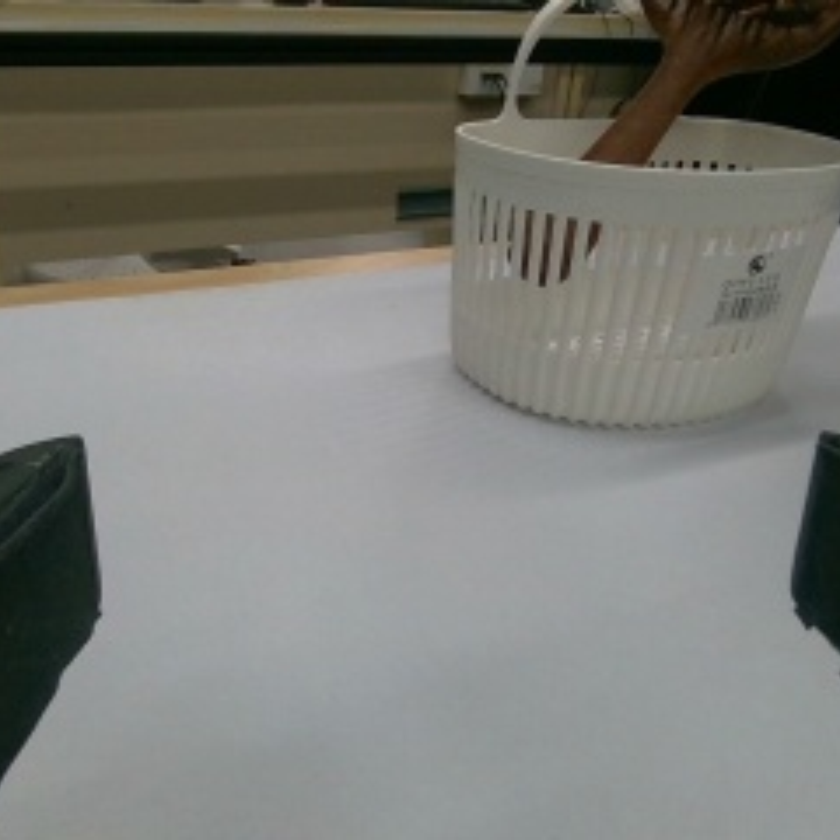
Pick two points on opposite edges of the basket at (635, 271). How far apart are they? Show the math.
True span ≈ 14.8 cm
Opposite edges: (455, 159), (792, 331)
Span in pixels = √((792 − 455)² + (331 − 159)²) = 378 px
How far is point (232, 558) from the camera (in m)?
0.228
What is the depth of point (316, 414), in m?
0.306
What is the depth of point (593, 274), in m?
0.269
